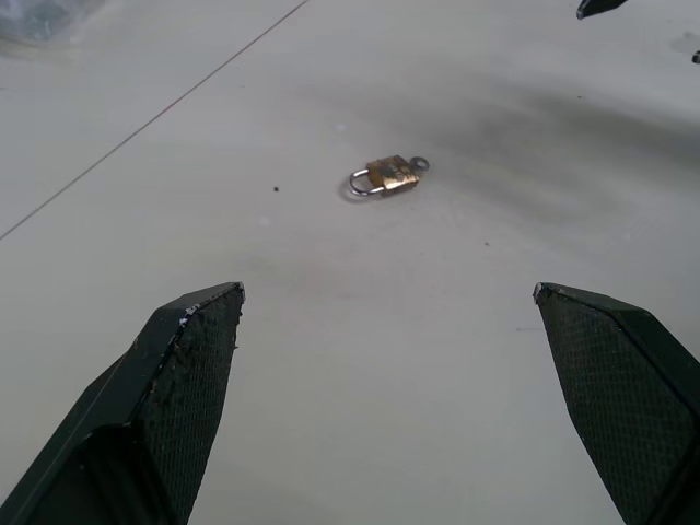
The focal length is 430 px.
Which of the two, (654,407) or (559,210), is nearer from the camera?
(654,407)

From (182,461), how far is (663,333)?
0.08 meters

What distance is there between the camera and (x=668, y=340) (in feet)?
0.23

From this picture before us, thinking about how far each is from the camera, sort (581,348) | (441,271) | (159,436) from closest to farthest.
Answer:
1. (159,436)
2. (581,348)
3. (441,271)

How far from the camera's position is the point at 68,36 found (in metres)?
0.33

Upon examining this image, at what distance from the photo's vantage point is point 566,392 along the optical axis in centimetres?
9.3

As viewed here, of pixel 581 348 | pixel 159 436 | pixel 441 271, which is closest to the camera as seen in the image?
pixel 159 436

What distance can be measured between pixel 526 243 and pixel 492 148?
0.244 ft

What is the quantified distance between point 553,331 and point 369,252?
0.451 ft

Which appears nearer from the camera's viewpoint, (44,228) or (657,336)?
(657,336)

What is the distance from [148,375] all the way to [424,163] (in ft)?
0.75

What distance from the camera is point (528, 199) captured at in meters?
0.25

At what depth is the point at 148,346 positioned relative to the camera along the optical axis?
0.07 m

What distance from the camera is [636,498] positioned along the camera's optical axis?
0.07m

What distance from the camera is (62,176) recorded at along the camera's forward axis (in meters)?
0.26

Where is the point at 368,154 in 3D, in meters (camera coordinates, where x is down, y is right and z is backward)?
(-0.067, 0.011, -0.269)

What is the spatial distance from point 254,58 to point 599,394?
329 millimetres

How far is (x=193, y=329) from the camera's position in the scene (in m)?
0.07

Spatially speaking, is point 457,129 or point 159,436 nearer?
point 159,436

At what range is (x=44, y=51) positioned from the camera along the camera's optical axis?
0.32 m

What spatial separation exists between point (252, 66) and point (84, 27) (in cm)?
14.6

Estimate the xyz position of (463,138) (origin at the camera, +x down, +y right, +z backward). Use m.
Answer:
(-0.081, 0.073, -0.279)

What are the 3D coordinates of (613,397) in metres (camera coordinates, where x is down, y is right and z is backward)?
(0.022, 0.043, -0.070)
